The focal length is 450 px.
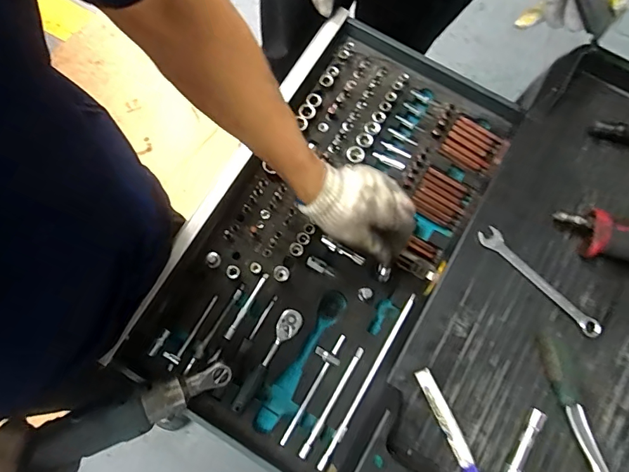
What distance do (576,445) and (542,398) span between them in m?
0.05

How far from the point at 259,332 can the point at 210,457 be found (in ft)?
3.19

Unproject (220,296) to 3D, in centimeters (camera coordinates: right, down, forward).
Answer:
(-12.6, 8.1, 59.1)

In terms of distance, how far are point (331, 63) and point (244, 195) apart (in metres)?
0.25

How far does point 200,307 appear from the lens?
0.58 meters

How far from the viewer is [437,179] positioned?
2.201 ft

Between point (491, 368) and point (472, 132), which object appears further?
point (472, 132)

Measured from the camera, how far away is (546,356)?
50.7 centimetres

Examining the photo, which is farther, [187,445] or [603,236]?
[187,445]

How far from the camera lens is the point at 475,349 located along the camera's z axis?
0.52 meters

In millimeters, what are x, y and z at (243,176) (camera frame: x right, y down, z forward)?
(-104, -86, 639)

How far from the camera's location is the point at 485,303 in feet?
1.74

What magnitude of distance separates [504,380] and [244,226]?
0.37m

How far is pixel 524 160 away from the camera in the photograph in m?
0.58

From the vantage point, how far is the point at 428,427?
485 mm

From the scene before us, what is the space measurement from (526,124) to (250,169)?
369 millimetres

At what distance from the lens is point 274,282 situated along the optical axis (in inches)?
23.72

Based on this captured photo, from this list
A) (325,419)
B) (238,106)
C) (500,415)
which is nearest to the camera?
(238,106)

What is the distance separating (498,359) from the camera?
0.51 meters

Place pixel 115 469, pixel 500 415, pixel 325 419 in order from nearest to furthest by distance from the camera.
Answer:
1. pixel 500 415
2. pixel 325 419
3. pixel 115 469

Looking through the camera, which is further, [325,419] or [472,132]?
[472,132]

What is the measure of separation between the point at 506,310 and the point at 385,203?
0.618ft

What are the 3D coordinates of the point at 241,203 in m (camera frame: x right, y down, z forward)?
(-0.104, -0.045, 0.629)
